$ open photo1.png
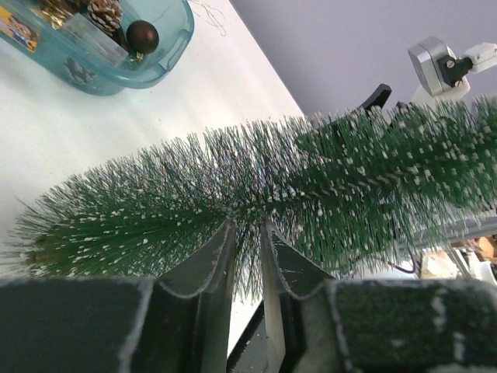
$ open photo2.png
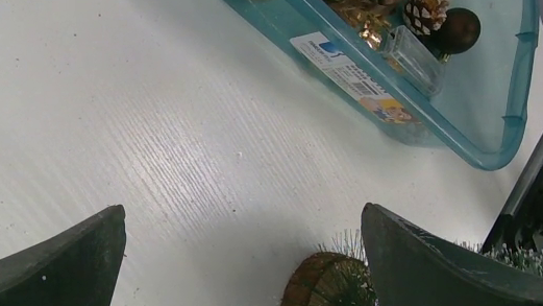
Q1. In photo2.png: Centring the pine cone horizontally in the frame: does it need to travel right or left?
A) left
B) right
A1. A

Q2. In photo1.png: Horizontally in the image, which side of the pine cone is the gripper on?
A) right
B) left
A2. A

